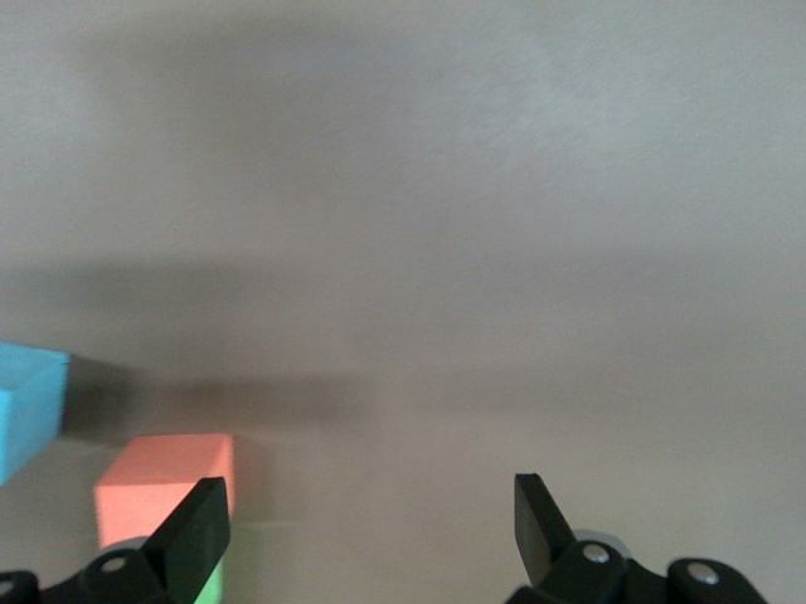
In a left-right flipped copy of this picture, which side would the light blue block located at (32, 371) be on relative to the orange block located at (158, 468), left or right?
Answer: Right
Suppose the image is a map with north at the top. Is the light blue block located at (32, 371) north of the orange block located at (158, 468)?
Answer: Yes
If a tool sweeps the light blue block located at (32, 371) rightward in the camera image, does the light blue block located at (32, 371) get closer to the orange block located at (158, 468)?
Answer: Yes
